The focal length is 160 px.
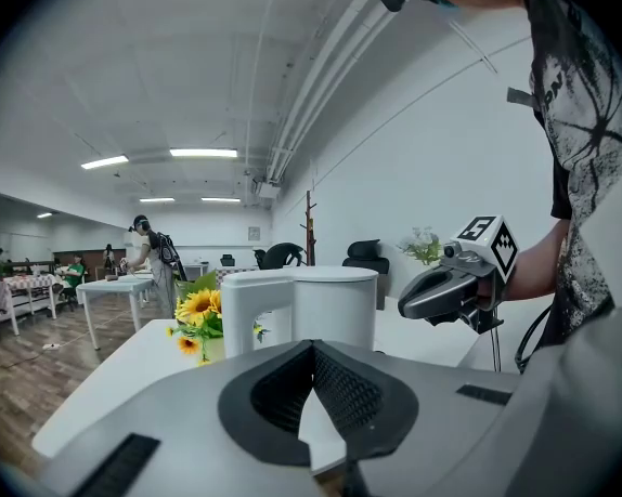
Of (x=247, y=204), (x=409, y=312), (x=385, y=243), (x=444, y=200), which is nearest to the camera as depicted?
(x=409, y=312)

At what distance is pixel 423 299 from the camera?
171mm

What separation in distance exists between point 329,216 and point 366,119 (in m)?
1.22

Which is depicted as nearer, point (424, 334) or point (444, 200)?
point (424, 334)

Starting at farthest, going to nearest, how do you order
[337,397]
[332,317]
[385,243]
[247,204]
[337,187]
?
1. [247,204]
2. [337,187]
3. [385,243]
4. [332,317]
5. [337,397]

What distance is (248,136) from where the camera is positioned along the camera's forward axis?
240.9cm

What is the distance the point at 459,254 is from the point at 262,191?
4653mm

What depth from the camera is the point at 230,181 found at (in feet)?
15.08

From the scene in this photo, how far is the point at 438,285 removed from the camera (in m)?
0.18

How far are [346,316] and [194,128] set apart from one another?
4028 millimetres

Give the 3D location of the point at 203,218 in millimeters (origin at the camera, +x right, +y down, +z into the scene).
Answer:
(-3712, -1095, 5060)

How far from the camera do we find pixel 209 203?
16.871 feet

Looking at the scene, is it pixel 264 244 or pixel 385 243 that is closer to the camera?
pixel 385 243

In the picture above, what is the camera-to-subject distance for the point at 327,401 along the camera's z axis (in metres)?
0.07

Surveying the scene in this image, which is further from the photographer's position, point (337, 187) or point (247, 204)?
point (247, 204)

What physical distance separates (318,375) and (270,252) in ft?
2.14

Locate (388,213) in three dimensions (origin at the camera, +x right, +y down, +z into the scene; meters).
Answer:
(0.628, -0.288, 1.254)

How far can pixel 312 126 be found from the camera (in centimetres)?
258.7

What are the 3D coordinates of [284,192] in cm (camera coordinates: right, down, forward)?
(-72.9, -156.4, 440.3)

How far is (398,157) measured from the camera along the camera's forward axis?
3.668 feet

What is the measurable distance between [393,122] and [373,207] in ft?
2.48

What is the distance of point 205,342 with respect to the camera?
0.25 metres

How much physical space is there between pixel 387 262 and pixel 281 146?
2399mm
